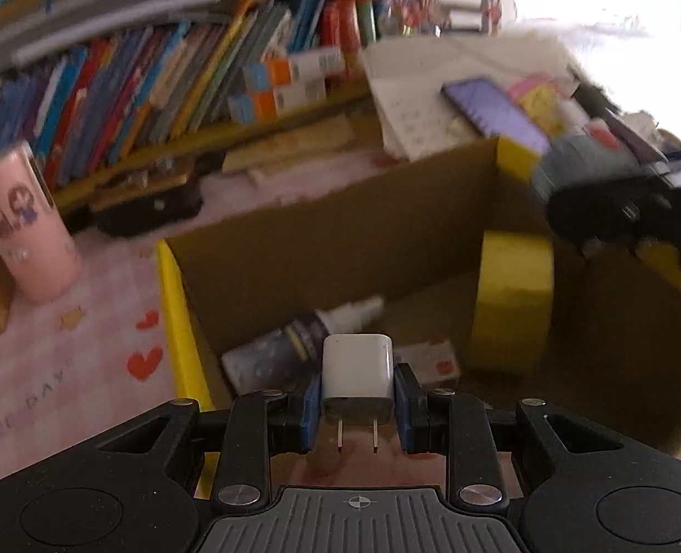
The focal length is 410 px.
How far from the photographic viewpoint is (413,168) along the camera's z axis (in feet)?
0.81

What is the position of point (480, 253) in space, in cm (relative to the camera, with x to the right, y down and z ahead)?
(11.2, -1.9, 31.7)

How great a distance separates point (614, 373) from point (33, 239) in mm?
511

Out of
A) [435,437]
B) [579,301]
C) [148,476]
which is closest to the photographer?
[148,476]

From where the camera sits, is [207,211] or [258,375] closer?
[258,375]

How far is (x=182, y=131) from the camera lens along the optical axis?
1.849ft

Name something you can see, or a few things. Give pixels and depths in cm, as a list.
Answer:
- dark bottle [299,341]: 25.6 cm
- white charger plug [357,377]: 13.1 cm
- yellow tape roll [512,308]: 20.6 cm
- yellow cardboard box [178,314]: 17.2 cm

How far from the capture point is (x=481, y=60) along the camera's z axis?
0.48 m

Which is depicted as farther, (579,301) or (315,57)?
(315,57)

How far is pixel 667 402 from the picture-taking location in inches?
6.88

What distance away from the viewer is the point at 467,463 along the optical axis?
6.9 cm

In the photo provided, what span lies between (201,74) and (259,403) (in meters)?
0.57

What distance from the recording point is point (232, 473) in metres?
0.07

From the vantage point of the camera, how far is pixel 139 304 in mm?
348

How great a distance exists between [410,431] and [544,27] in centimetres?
137.1

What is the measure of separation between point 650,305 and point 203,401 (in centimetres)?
22.8

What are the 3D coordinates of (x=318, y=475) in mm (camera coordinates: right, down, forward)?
(-10, 86, 165)

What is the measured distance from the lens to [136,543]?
4.6cm
